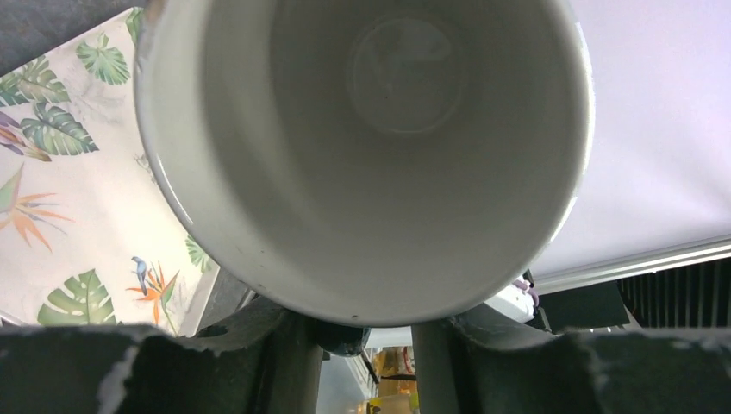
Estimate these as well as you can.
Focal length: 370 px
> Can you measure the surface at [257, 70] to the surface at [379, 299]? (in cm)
7.2 centimeters
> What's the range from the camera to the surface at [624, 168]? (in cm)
70.7 centimeters
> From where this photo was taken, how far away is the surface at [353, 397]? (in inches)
35.4 inches
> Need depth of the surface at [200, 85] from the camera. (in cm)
8.4 centimeters
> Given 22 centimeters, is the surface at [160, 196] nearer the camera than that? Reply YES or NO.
NO
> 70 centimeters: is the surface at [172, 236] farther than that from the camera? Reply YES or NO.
NO
